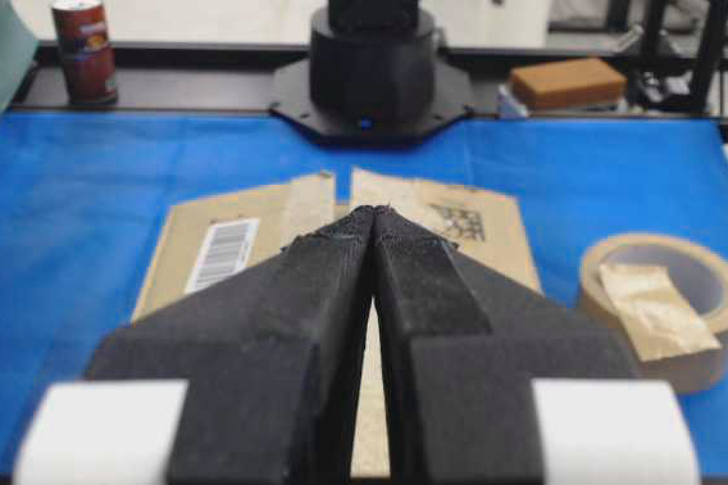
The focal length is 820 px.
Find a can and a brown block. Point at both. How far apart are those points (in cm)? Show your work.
Can: pixel (85, 50), depth ≈ 80.1 cm
Brown block: pixel (568, 84), depth ≈ 80.3 cm
Difference across the image ≈ 47.7 cm
Depth difference = 80.3 - 80.1 = 0.2 cm
Total distance = sqrt(difference across the image^2 + depth difference^2) = sqrt(47.7^2 + 0.2^2) = 47.7 cm
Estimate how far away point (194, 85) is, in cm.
85.0
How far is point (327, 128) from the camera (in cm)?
73.7
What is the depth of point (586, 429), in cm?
6.4
